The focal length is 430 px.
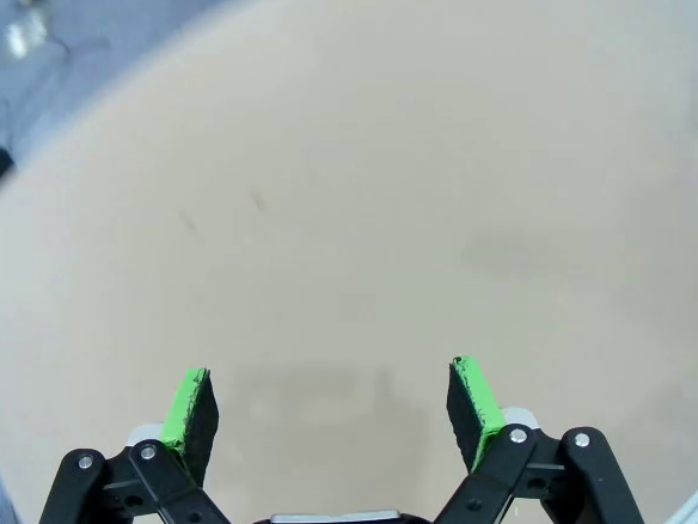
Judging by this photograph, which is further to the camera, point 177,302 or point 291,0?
point 291,0

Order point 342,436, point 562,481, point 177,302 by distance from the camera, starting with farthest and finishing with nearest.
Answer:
point 177,302, point 342,436, point 562,481

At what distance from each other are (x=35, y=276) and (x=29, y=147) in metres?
1.602

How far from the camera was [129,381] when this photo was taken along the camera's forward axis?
30.2cm

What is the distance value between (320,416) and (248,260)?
0.124 metres

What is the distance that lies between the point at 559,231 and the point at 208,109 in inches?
11.68

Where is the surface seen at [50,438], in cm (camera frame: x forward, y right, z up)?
(29.7, -26.3, -15.5)

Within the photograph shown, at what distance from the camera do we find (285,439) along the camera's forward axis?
0.285 metres

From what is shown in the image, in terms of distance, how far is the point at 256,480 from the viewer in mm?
281

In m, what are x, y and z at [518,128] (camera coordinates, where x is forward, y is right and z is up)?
(0.313, 0.133, 0.105)

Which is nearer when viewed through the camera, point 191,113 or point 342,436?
point 342,436

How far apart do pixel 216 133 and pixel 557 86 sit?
11.30 inches

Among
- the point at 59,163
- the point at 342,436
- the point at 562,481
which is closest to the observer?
the point at 562,481

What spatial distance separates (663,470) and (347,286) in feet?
0.986

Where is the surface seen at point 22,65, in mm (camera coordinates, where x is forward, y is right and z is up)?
(1545, -1604, 986)

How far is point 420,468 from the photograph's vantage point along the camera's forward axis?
0.901ft

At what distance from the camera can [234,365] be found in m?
0.298

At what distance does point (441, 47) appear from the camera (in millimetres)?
330

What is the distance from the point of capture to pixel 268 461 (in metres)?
0.283

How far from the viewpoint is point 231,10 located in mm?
353

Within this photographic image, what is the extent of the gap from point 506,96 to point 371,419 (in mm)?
268

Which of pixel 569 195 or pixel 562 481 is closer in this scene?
pixel 562 481

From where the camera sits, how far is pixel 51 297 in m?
0.322
